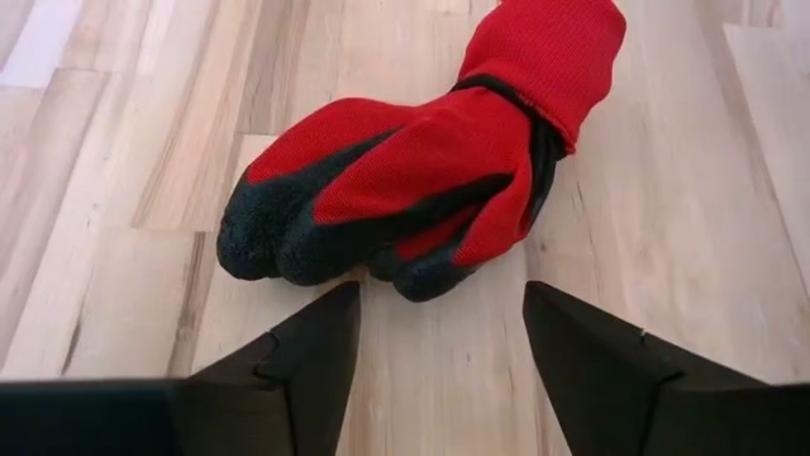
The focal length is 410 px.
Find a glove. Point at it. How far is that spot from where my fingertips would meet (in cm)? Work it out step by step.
Where the fingertips would meet: pixel (446, 303), depth: about 11.0 cm
Glove: pixel (400, 189), depth: about 12.4 cm
Ahead = object depth - fingertip depth = 12.4 - 11.0 = 1.4 cm
Right of the fingertips: about -1.3 cm
Down from the fingertips: about -3.2 cm
Straight-line distance = sqrt(ahead^2 + right^2 + down^2) = sqrt(1.4^2 + (-1.3)^2 + (-3.2)^2) = 3.7 cm
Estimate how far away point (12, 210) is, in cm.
17.2
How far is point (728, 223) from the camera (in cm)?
20.2
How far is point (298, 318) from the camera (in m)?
0.08
